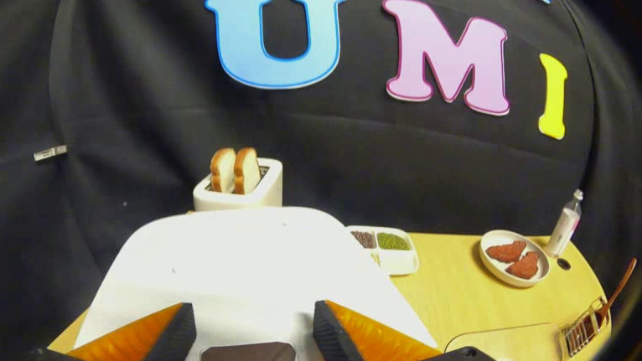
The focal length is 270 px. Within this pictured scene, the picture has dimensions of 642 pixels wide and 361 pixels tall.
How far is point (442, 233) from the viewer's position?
65.8cm

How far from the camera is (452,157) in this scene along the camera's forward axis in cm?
60.0

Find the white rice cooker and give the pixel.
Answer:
(250, 283)

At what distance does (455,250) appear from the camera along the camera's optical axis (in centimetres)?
54.1

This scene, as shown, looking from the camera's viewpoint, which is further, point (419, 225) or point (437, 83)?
point (419, 225)

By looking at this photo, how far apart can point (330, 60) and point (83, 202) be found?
80.5cm

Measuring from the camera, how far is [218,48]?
50.7cm

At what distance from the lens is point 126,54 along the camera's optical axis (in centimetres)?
47.6

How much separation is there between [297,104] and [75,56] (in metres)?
0.654

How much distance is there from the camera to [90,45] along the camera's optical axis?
17.30 inches

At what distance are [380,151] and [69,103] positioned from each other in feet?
2.786

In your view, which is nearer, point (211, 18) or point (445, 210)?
point (211, 18)

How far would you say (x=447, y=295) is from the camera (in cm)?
39.5

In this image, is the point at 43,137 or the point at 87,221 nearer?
the point at 43,137

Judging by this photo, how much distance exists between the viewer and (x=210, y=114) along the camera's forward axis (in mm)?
569

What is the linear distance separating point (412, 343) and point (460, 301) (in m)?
0.385

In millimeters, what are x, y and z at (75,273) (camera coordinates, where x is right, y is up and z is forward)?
(-743, -332, 524)

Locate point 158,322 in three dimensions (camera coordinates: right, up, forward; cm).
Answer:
(-7.8, -8.3, 10.0)
